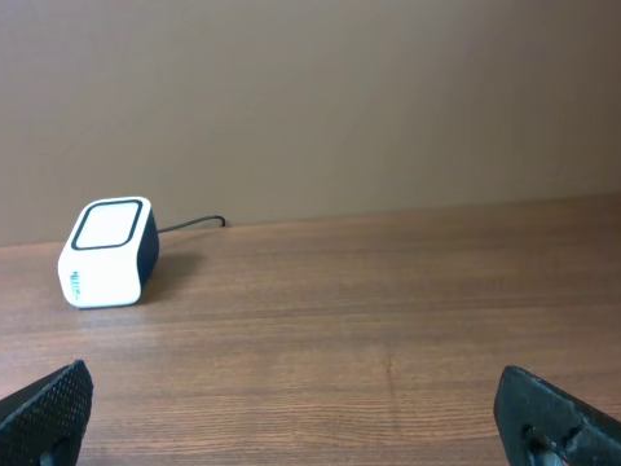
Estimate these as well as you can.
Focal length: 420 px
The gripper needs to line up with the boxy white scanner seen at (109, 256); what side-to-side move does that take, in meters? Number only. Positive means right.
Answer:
-0.203
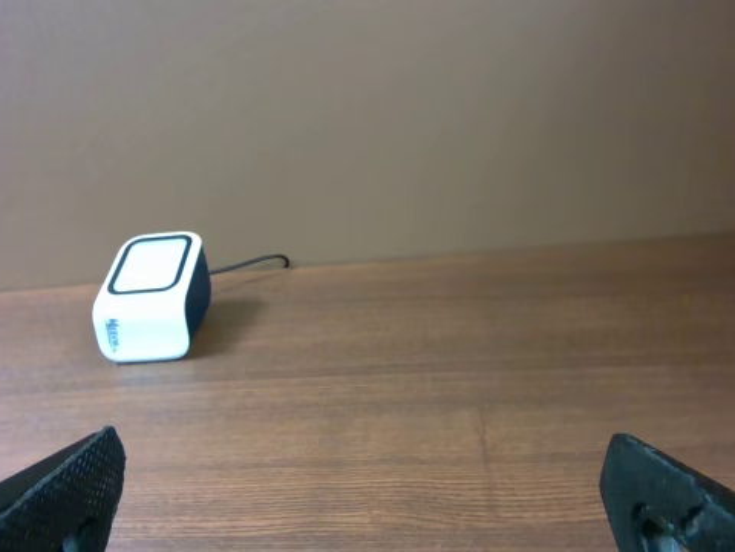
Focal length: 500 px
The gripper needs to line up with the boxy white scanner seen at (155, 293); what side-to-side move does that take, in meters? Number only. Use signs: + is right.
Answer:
-0.197
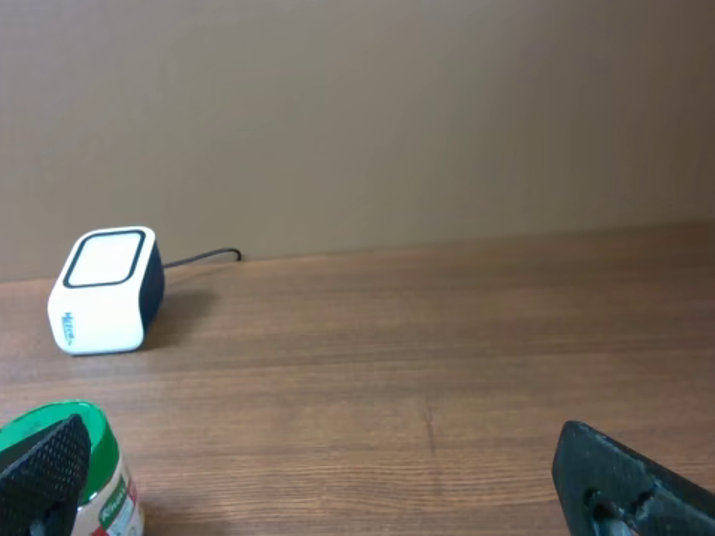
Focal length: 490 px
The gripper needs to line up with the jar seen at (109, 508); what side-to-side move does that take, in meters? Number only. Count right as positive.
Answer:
-0.111
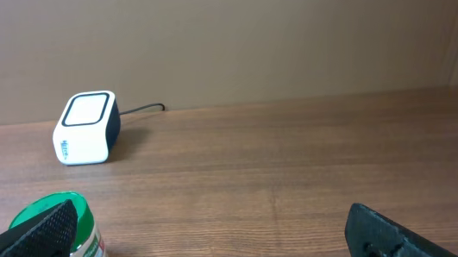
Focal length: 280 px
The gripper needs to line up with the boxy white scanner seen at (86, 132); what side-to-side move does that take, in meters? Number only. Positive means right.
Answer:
-0.205
